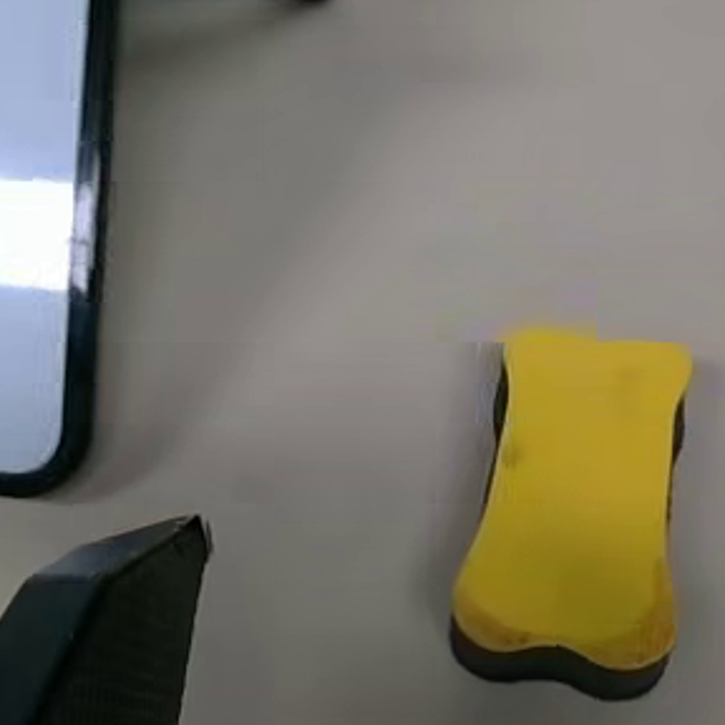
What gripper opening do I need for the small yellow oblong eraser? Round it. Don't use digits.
Three centimetres.
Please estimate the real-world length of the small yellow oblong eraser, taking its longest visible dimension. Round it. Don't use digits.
Seven centimetres.
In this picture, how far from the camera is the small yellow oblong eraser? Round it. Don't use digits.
Eighteen centimetres.
